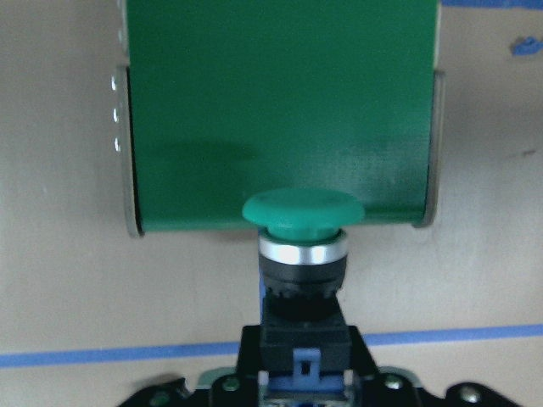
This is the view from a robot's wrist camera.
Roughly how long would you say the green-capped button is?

4.3 centimeters

